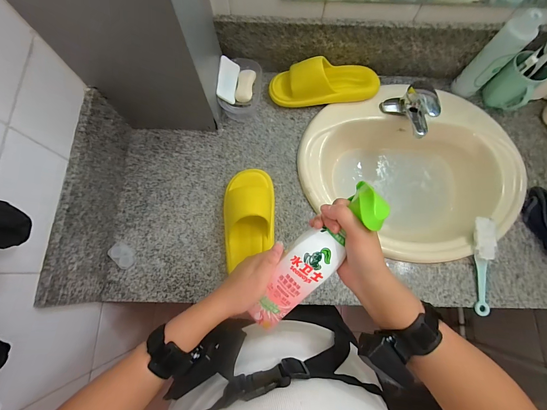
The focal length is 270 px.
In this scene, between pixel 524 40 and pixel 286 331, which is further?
pixel 524 40

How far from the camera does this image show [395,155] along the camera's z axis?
733 millimetres

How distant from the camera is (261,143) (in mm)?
669

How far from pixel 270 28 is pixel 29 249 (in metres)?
0.625

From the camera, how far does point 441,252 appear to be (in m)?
0.590

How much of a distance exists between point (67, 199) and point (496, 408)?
2.174ft

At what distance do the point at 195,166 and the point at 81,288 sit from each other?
1.108 feet

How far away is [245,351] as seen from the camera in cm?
37.1

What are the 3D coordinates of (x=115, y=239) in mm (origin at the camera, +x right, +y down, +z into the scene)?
(-353, 77, 598)

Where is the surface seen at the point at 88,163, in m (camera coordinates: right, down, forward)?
(-0.360, -0.082, 0.521)

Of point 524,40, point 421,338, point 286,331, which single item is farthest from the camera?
point 524,40

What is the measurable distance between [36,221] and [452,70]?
958mm

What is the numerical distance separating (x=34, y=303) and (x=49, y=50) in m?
0.413

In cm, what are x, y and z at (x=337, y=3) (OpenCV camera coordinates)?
(13.4, -41.9, 55.6)

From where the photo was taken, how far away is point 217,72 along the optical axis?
0.639 metres

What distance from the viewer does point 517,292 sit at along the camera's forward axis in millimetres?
575

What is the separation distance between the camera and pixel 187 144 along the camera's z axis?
668 mm

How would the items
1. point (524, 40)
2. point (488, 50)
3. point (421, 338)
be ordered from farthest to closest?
point (488, 50)
point (524, 40)
point (421, 338)

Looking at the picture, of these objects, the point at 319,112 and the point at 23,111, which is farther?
the point at 319,112

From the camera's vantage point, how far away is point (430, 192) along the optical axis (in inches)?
27.90

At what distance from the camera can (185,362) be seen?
33.2cm

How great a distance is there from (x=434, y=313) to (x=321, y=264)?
142 millimetres
